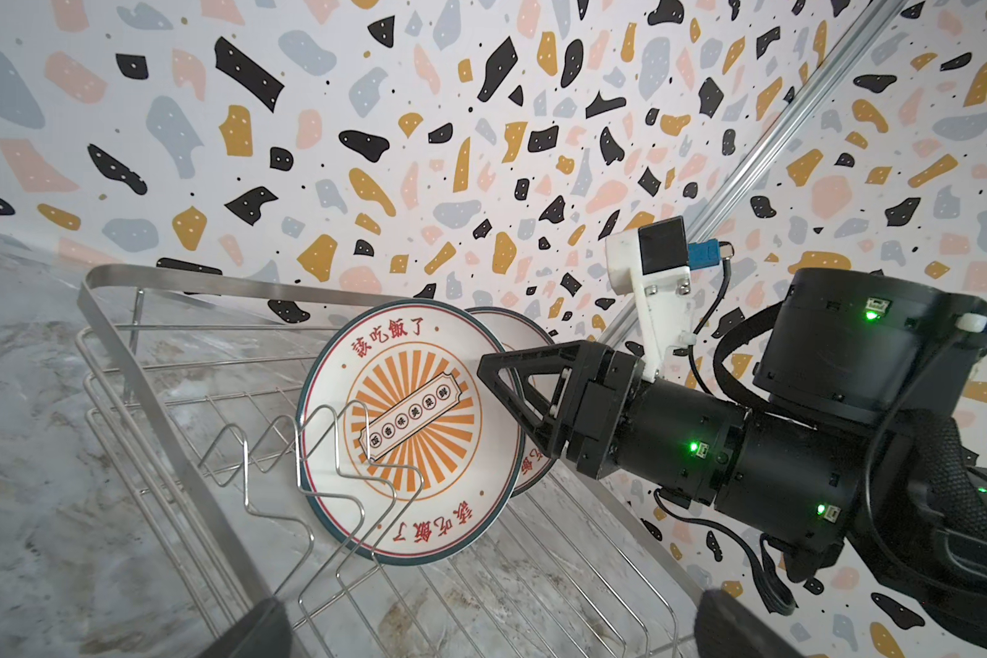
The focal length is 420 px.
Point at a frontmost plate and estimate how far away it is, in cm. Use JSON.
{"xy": [402, 358], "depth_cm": 32.3}
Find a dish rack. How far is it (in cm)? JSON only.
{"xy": [533, 634], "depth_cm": 37.0}
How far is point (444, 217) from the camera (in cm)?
53.0
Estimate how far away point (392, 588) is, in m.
0.319
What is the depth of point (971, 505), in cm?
16.7
